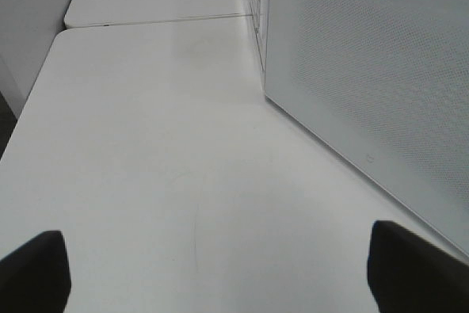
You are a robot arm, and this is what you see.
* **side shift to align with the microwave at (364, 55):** Right by 13.7 centimetres.
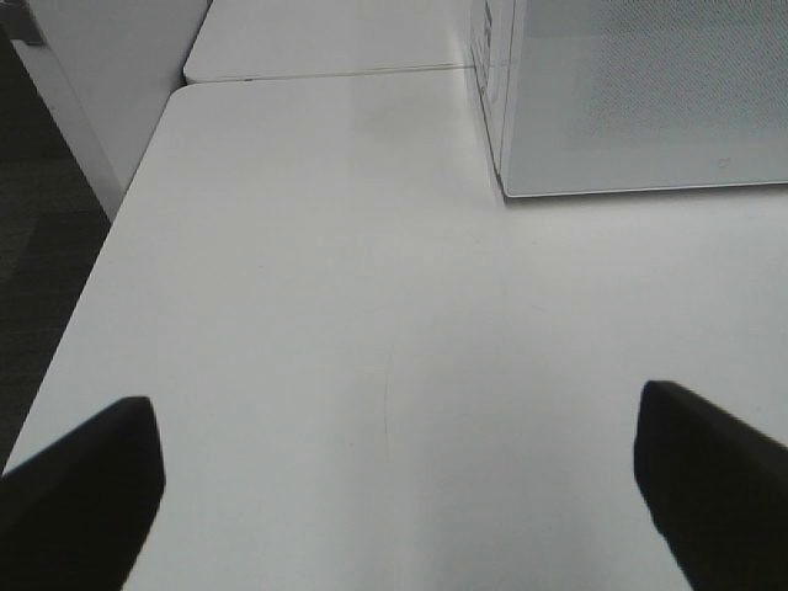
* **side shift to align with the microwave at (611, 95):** Right by 17.4 centimetres.
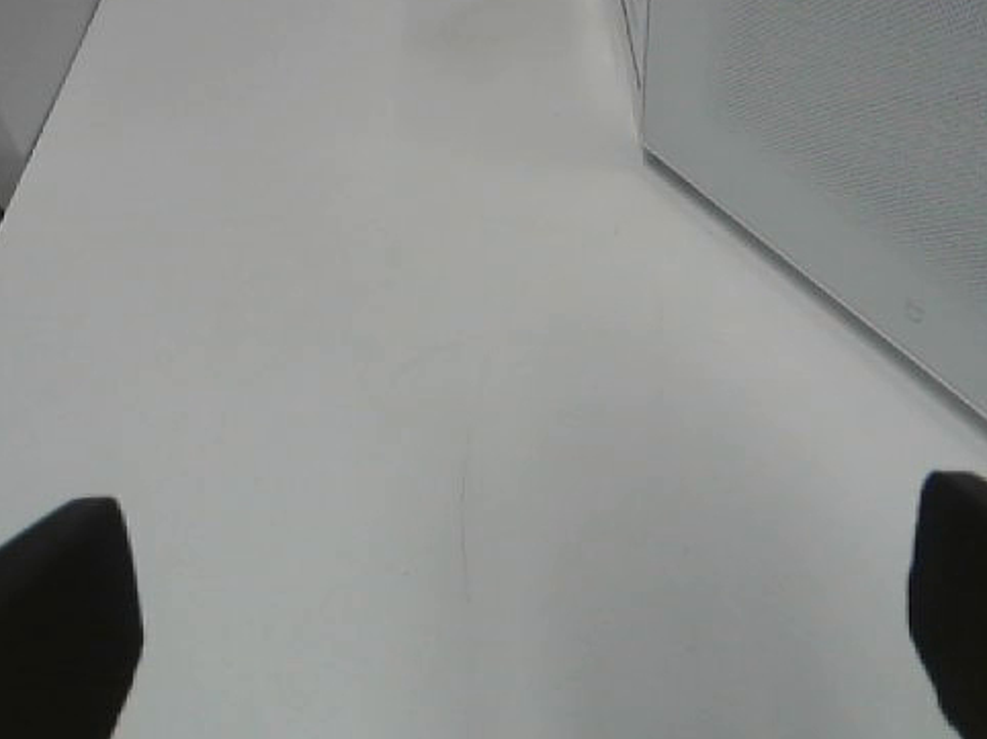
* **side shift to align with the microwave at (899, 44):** Right by 13.7 centimetres.
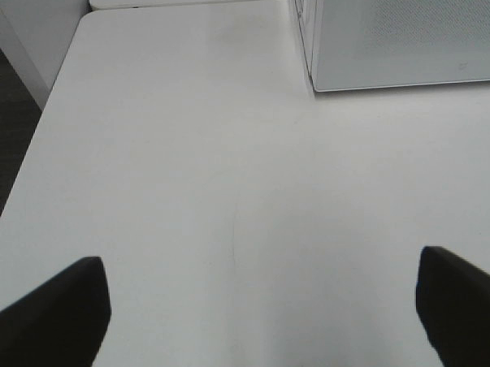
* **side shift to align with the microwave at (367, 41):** Right by 13.3 centimetres.
